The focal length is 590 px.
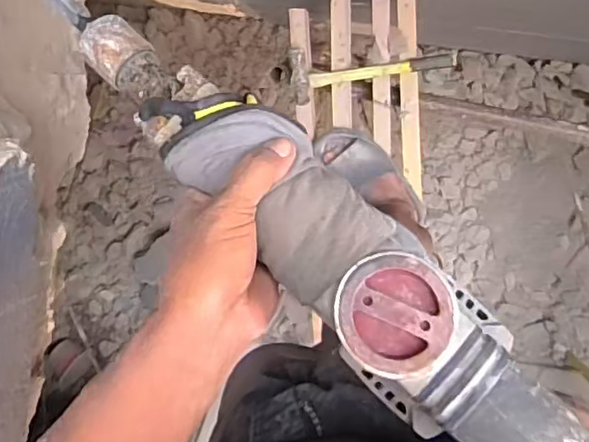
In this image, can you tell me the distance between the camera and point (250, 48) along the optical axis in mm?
2807

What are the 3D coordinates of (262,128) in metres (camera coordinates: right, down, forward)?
(-0.021, -0.062, 0.376)

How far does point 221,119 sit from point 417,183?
3.333 ft

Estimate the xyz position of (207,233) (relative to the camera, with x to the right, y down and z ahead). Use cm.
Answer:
(-5.0, 0.4, 34.4)

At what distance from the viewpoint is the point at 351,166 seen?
4.175 feet

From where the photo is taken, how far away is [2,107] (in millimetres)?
745

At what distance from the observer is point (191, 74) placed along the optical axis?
1.281 feet

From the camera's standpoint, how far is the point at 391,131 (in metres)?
1.317

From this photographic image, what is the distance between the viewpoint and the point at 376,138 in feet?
4.326

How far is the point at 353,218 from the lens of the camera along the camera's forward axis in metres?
0.366

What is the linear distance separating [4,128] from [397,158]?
85.8 cm

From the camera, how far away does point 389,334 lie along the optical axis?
1.199 feet

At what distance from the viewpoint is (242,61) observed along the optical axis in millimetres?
2865

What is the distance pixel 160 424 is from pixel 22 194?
40.9cm

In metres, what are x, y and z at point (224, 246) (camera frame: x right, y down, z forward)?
(-0.040, 0.012, 0.341)

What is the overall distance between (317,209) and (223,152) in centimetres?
7.0
